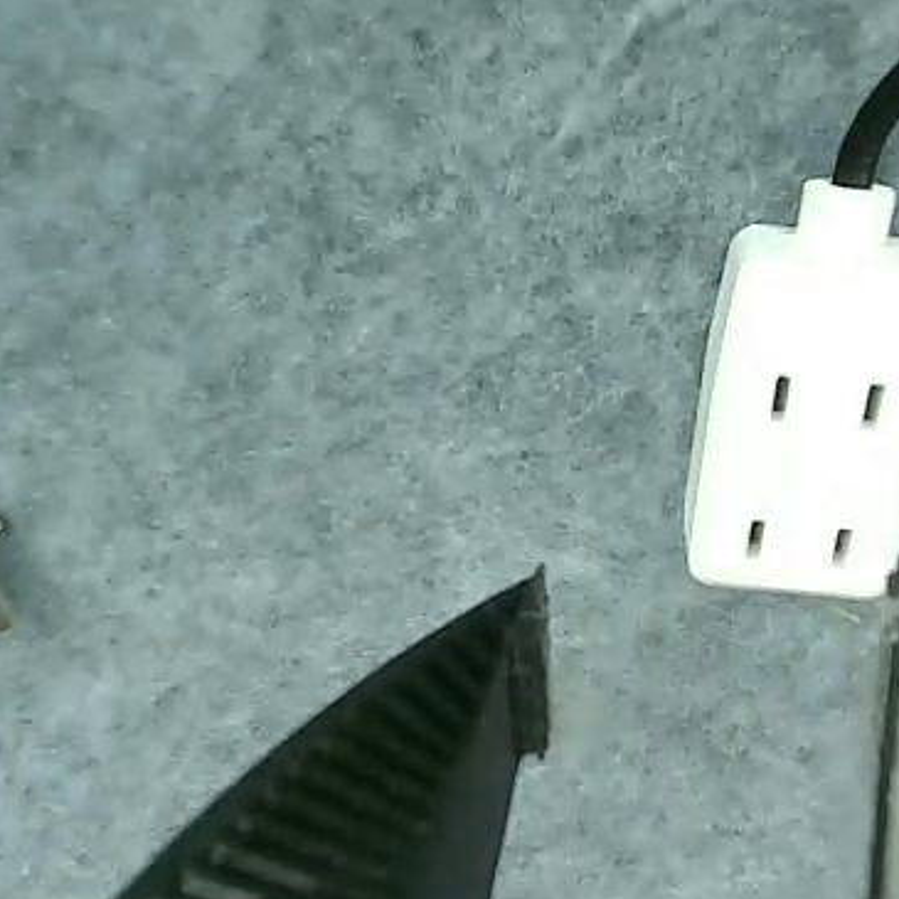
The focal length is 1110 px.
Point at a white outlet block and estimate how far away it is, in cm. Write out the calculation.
Pixel: (821, 415)
Edge pixels: (792, 591), (849, 191)
Apparent span = sqrt((849 - 792)^2 + (591 - 191)^2) = 404 px
Actual span ≈ 5.5 cm
Distance from the camera = focal length * actual span / apparent span = 1110 * 5.5 / 404 = 15.1 cm
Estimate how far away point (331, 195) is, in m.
0.15
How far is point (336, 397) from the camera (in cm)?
16.6
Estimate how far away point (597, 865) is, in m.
0.21
